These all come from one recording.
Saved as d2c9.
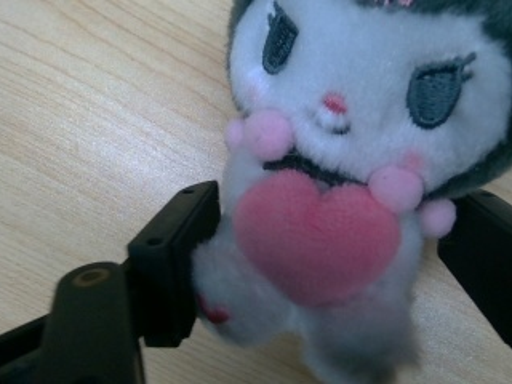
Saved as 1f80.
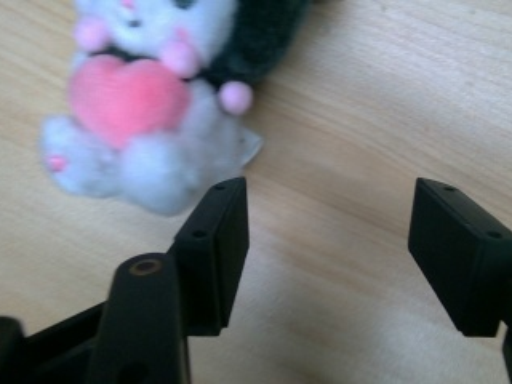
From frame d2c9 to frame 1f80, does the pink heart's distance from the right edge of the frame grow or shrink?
grow

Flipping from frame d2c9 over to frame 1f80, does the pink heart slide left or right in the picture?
left

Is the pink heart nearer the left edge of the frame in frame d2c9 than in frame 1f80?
no

